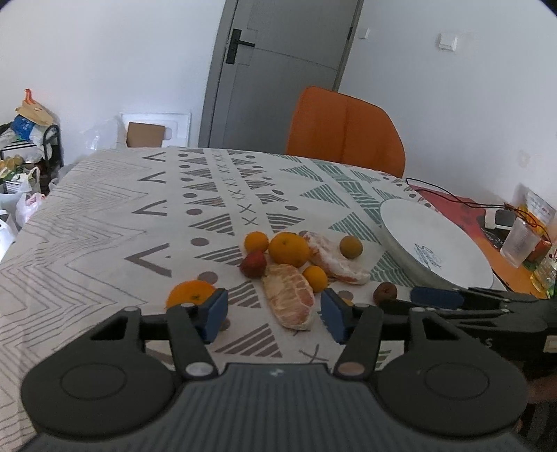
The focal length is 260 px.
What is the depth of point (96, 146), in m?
1.184
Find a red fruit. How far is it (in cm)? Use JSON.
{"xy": [254, 266], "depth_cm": 23.0}
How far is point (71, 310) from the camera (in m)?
0.153
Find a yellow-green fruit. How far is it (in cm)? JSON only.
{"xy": [351, 247], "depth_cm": 29.1}
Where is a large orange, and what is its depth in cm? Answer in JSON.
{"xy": [289, 248], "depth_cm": 24.1}
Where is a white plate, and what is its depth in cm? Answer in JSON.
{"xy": [422, 240], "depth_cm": 36.8}
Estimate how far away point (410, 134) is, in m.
1.095
